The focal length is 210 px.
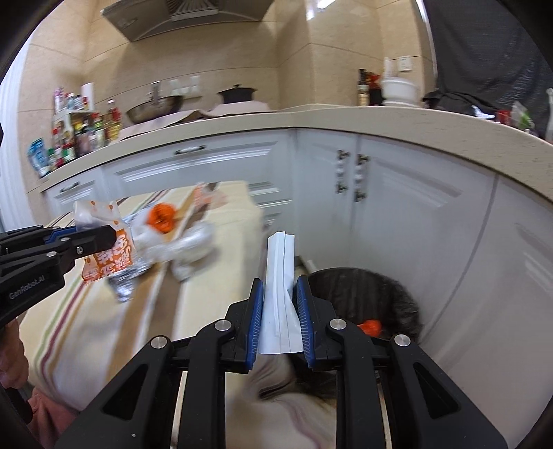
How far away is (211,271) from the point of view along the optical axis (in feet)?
0.701

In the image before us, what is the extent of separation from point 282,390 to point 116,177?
886 mm

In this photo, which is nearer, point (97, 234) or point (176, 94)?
point (97, 234)

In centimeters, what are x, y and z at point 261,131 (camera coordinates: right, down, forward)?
(-7.0, -38.7, 74.6)

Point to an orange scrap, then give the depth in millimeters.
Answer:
(370, 326), 390 millimeters

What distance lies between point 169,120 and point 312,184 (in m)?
0.630

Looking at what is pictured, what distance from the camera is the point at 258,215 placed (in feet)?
1.148

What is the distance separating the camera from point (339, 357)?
0.204ft

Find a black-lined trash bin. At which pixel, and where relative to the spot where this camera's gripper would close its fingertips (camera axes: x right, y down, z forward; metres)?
[380, 294], offset (0.228, 0.104, 0.299)

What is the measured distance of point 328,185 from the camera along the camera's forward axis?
0.646 metres

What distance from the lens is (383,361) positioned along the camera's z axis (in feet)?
0.197

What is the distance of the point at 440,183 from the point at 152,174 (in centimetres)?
87.2

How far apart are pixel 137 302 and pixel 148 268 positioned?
0.055m

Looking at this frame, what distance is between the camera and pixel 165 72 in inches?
34.45

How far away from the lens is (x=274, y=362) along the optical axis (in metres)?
0.222

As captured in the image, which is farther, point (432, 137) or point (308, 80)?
point (308, 80)

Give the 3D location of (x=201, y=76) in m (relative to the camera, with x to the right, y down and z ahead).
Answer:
(-0.476, -0.951, 0.971)

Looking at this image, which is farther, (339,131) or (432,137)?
(339,131)

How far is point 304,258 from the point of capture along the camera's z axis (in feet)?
3.370

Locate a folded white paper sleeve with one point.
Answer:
(280,294)
